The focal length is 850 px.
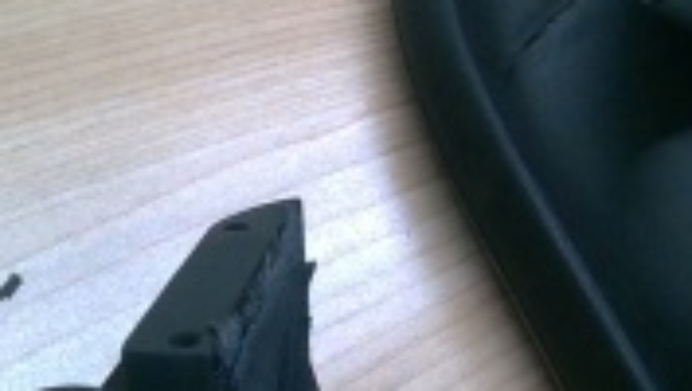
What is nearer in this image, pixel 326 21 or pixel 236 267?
pixel 236 267

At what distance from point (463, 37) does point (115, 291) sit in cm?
8.5

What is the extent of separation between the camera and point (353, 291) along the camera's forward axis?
0.170m

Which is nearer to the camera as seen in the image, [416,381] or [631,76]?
[416,381]

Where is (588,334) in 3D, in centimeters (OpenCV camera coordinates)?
(4.6, 2.6, 15.4)

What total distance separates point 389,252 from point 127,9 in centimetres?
7.3

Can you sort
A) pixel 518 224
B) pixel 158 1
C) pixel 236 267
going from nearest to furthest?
pixel 236 267
pixel 518 224
pixel 158 1

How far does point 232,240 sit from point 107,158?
8.1 cm

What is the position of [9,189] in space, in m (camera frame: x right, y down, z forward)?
(-0.060, -0.001, 0.161)

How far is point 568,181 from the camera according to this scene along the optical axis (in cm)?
17.0

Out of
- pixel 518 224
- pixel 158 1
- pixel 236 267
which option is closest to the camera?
pixel 236 267

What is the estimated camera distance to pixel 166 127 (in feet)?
0.572

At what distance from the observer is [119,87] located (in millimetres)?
175

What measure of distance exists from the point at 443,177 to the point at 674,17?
7.4 cm

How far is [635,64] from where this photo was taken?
0.642 ft

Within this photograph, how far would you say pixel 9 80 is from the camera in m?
0.170

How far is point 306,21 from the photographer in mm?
194

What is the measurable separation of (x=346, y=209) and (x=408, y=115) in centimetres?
2.8

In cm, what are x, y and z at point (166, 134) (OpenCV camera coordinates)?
(-3.5, -1.2, 17.4)

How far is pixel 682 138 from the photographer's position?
190 mm

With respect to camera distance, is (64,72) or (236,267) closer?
(236,267)

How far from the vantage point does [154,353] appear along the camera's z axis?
0.239ft

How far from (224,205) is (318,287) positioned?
0.080 ft
